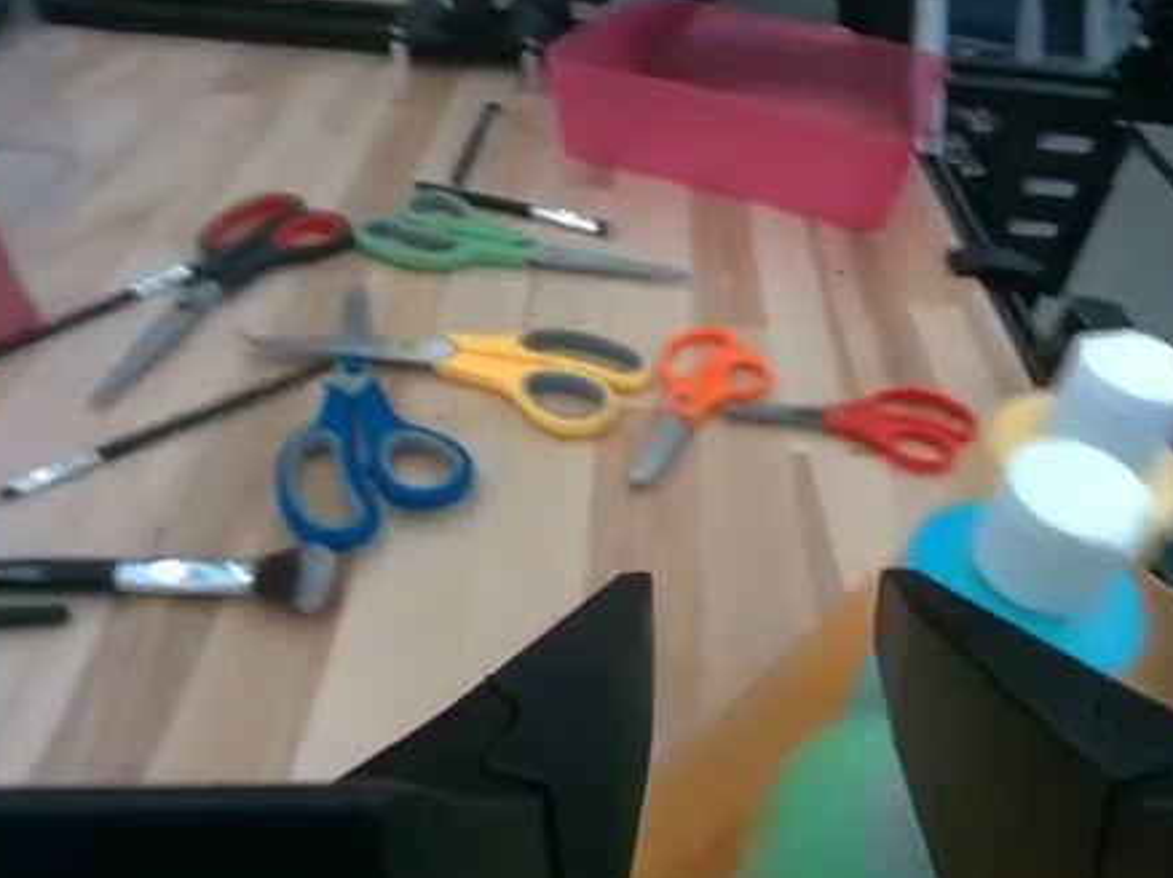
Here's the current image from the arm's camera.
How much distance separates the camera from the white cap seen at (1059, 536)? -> 155 mm.
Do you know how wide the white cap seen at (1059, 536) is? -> 26 mm.
